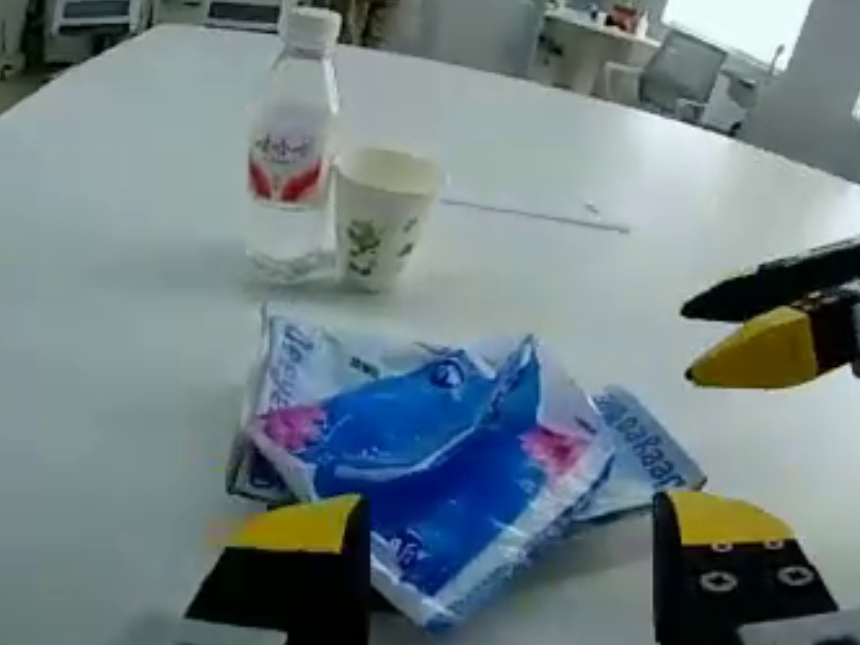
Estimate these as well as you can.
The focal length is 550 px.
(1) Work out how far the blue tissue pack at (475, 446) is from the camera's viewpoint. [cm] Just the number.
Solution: 20.9
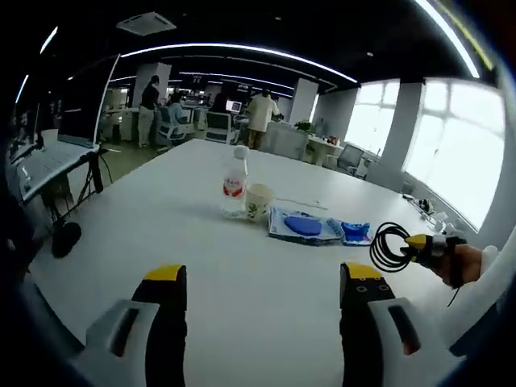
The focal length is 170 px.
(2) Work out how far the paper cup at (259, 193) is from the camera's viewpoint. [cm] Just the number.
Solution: 43.0
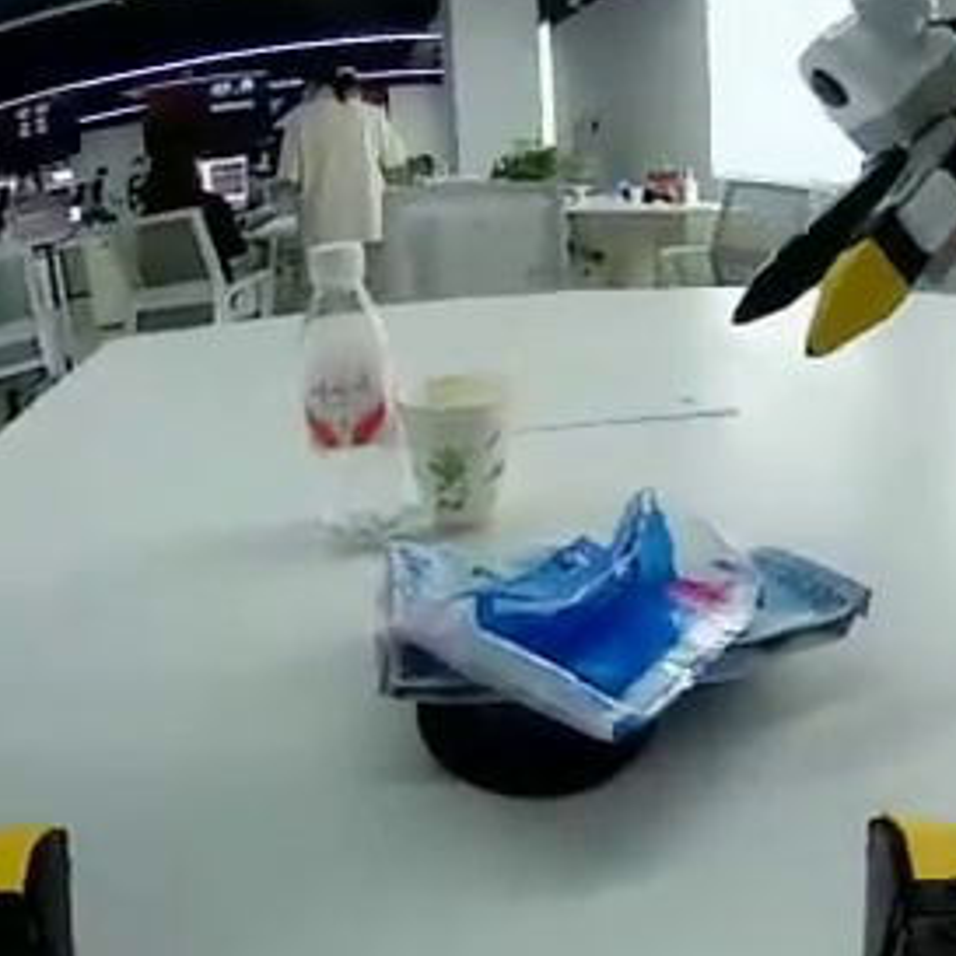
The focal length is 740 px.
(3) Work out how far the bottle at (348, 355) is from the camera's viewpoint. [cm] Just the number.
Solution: 39.5
